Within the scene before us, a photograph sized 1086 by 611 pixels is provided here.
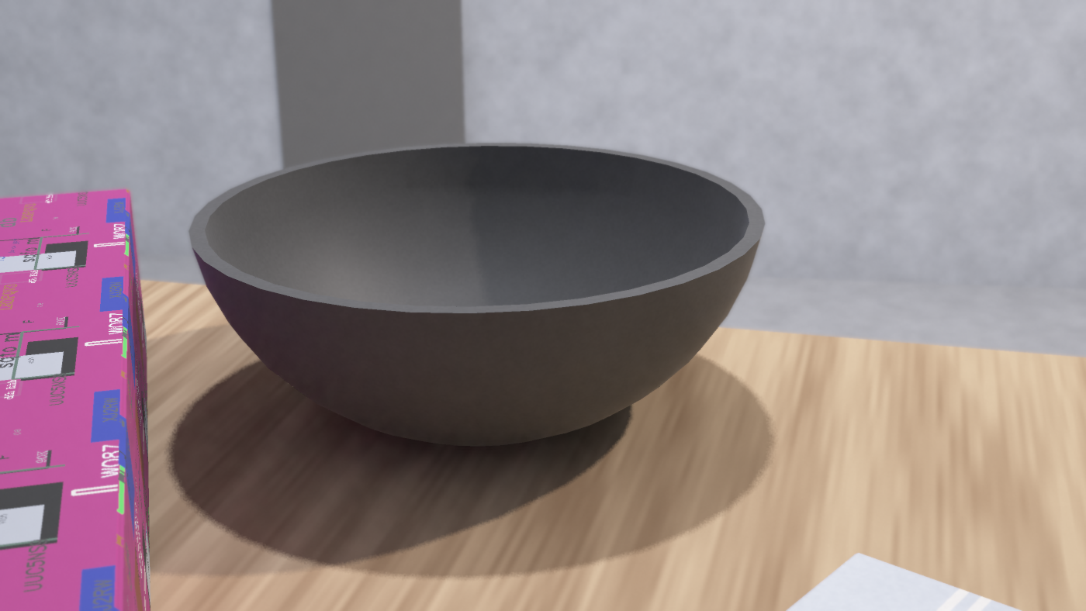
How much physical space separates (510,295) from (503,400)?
0.08 metres

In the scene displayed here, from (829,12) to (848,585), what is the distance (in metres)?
2.44

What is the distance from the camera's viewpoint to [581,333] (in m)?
0.24

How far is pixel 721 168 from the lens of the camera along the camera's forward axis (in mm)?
2617

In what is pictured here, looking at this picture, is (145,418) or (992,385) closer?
(145,418)

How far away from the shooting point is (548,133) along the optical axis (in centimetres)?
263.9

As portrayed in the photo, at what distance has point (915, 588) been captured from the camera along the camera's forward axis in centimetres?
16.3

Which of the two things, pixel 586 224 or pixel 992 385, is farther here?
pixel 586 224

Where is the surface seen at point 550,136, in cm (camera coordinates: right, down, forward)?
(1.3, -30.4, 264.0)

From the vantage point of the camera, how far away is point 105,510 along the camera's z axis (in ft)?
0.59

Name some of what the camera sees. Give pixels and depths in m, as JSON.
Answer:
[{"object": "bowl", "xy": [478, 256], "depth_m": 0.331}]

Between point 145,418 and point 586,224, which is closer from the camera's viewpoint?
point 145,418

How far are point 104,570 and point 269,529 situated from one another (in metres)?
0.08

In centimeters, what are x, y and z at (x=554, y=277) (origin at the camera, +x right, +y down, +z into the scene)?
(0.2, -0.6, 32.6)

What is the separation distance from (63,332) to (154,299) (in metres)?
0.12

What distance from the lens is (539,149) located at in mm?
331

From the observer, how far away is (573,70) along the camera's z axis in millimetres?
2592

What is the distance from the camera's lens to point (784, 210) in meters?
2.63
